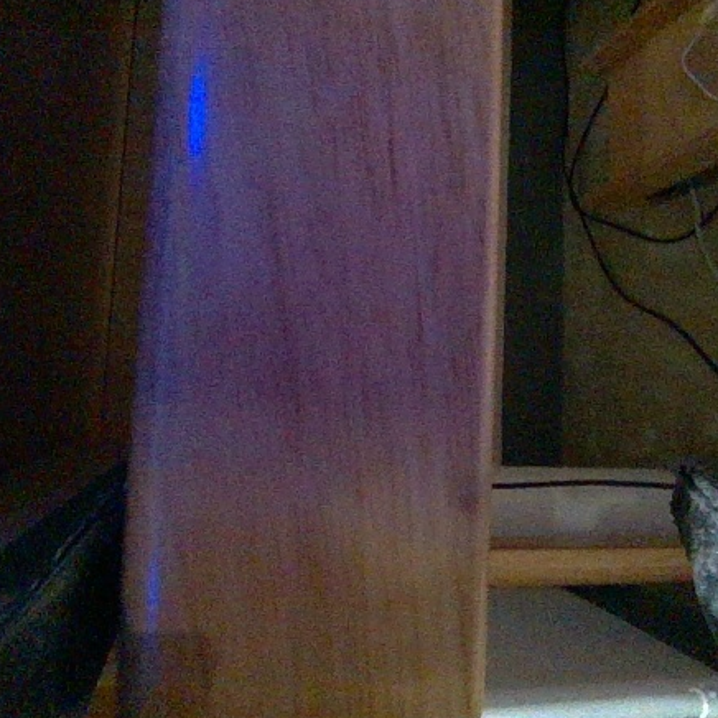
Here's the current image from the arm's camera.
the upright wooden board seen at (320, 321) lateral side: left
